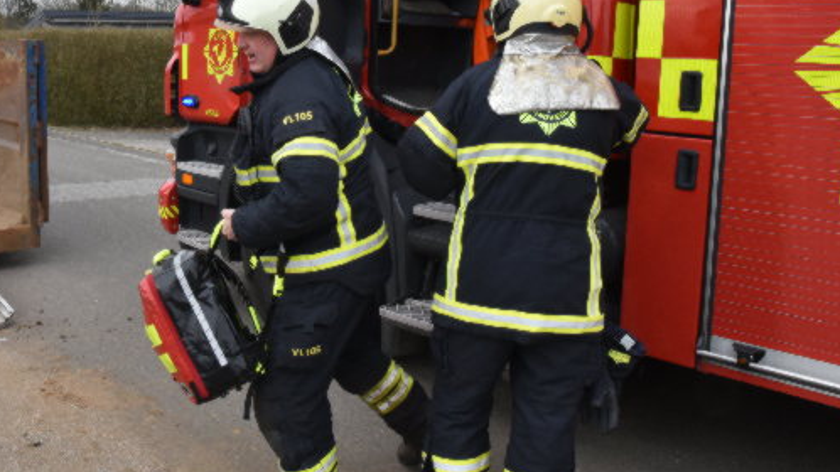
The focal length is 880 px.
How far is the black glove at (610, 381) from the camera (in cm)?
251.8
